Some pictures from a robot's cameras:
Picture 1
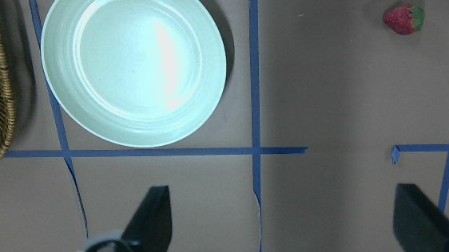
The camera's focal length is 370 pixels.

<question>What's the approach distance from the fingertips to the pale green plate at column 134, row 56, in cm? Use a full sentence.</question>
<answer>The axial distance from the jaws to the pale green plate at column 134, row 56 is 26.7 cm.</answer>
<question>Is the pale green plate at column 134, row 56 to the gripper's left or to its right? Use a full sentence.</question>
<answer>Relative to the gripper, the pale green plate at column 134, row 56 is on the left.</answer>
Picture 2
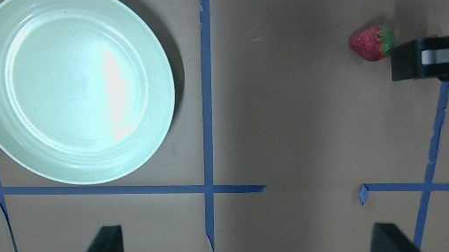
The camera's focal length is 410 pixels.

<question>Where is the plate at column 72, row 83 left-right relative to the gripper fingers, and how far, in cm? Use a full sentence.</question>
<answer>The side offset from the fingertips to the plate at column 72, row 83 works out to 16.2 cm left.</answer>
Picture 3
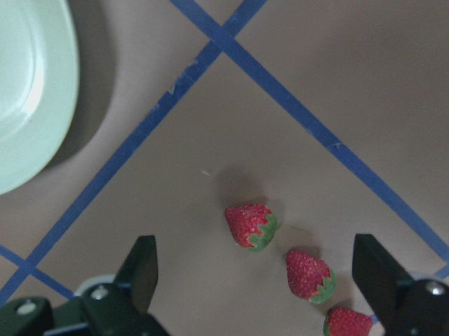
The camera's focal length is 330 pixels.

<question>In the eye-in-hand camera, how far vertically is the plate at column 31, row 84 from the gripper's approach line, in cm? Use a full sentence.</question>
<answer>In the gripper's own frame, the plate at column 31, row 84's up/down displacement from the approach line is 7.9 cm up.</answer>
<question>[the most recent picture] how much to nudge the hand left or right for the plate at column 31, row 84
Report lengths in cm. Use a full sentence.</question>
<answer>To be in line with the plate at column 31, row 84, the fingertips should slide 13.6 cm left.</answer>
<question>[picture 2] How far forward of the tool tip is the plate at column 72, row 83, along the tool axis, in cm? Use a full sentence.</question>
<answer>Ignoring sideways offset, the plate at column 72, row 83 is ahead of the fingertips along the tool axis by 26.5 cm.</answer>
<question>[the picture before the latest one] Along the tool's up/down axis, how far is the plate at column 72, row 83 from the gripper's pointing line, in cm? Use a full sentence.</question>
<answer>To line the gripper up with the plate at column 72, row 83 in its own frame, it must move 3.6 cm up.</answer>
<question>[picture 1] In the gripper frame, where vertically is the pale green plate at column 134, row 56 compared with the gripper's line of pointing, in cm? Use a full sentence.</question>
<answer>The up/down offset of the pale green plate at column 134, row 56 from the tool axis, in the gripper's frame, is 3.6 cm up.</answer>
